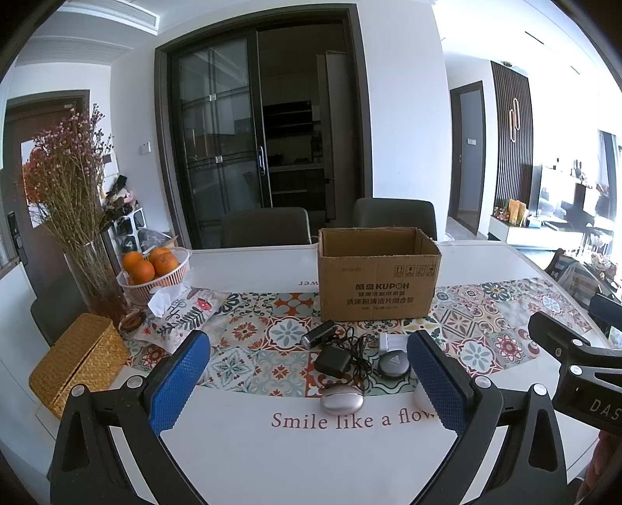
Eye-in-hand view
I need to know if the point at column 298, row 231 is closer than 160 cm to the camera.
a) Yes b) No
a)
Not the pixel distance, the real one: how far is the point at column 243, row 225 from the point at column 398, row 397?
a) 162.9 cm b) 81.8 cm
b)
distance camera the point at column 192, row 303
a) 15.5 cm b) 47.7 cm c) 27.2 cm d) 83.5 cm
b)
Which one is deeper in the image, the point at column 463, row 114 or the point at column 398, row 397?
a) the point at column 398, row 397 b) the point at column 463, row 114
b)
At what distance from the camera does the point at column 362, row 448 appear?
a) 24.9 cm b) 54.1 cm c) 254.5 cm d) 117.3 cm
a)
